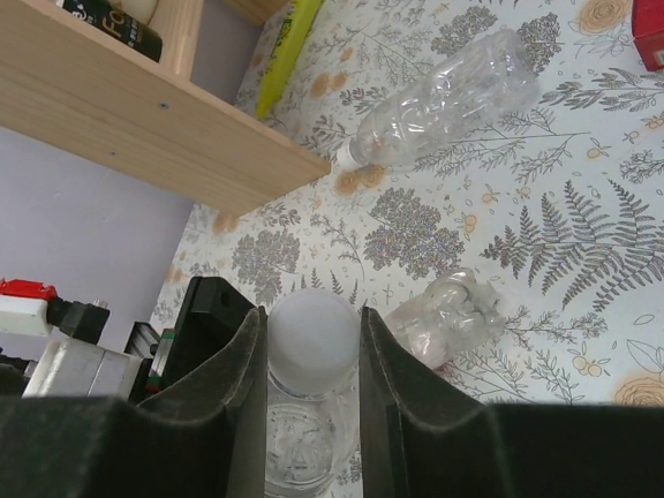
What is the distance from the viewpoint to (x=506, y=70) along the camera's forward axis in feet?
1.350

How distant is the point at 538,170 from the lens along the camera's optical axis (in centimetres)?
37.9

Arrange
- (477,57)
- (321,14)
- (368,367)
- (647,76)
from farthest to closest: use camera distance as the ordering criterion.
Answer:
(321,14), (477,57), (647,76), (368,367)

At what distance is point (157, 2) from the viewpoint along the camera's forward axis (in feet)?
1.808

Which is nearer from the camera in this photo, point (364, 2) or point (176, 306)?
point (364, 2)

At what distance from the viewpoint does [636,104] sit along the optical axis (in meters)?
0.339

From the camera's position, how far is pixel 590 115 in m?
0.362

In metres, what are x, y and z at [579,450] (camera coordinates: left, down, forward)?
(-0.017, 0.014, 0.031)

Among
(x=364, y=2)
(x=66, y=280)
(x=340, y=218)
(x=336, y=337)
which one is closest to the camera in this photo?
(x=336, y=337)

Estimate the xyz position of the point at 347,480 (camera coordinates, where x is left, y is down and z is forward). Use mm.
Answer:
(-15, 220, 423)

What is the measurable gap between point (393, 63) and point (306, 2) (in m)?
0.231

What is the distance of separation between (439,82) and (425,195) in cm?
10.5

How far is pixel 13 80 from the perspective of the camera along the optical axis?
0.419 meters

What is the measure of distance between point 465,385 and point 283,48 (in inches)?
21.83

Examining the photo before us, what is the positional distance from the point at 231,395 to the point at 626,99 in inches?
15.17

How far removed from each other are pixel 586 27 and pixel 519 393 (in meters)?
0.307

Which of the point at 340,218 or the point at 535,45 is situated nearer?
the point at 535,45

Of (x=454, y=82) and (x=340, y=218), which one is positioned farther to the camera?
(x=340, y=218)

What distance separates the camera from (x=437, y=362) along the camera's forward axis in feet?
1.190

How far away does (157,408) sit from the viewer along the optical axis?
6.9 cm

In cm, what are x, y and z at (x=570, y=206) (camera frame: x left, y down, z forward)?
(-18.4, -3.2, 35.2)

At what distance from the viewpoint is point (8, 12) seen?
35.1 centimetres

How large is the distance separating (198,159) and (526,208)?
0.369m
